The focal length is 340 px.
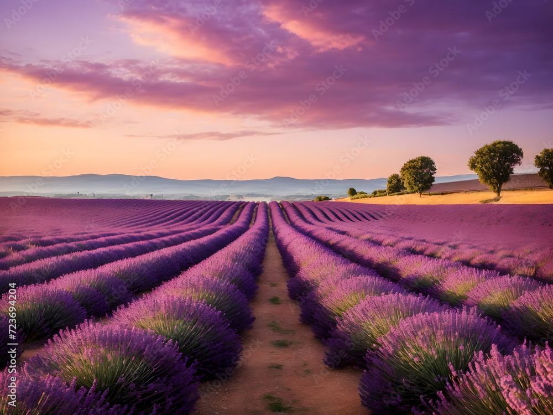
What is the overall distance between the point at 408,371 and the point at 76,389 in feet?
7.43

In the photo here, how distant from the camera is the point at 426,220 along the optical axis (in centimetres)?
2284

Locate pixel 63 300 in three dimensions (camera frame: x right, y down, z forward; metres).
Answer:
(-2.73, 1.19, 4.33)

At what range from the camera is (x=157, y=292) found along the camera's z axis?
4.30 m

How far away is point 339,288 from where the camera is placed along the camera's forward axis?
4316 mm

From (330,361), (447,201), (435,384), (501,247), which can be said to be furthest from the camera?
(447,201)

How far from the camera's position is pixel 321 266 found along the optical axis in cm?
608

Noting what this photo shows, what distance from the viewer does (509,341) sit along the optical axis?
272 cm

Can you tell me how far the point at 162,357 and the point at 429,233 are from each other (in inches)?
706

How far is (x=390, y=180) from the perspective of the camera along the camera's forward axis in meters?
74.9

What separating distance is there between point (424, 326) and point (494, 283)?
287cm

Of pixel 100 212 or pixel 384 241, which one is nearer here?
pixel 384 241

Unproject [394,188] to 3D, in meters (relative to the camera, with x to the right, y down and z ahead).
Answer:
(25.52, -4.02, 73.38)

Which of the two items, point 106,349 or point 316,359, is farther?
point 316,359

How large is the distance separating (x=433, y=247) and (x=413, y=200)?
41.3 m

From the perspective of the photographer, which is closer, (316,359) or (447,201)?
(316,359)

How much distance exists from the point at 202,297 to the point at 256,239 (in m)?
8.14

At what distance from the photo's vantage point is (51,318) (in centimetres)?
424

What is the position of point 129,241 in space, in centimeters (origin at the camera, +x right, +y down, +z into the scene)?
(-570, 131, 1306)

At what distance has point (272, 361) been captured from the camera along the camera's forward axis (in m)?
3.68

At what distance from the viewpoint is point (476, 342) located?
102 inches

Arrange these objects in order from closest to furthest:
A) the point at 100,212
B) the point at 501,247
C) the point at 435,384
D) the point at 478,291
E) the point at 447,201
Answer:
the point at 435,384, the point at 478,291, the point at 501,247, the point at 100,212, the point at 447,201

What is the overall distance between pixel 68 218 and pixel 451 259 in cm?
3219
